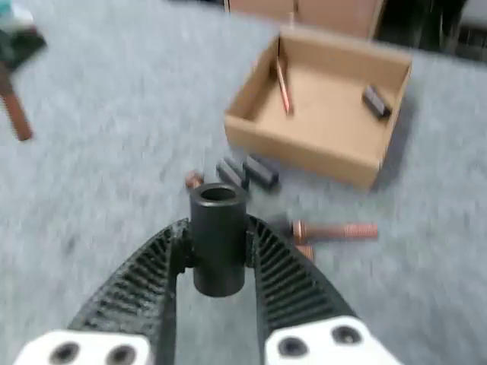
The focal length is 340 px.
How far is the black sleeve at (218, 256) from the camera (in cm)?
12.5
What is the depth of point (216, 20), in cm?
48.9
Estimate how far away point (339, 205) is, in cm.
31.6
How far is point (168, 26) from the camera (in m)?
0.492
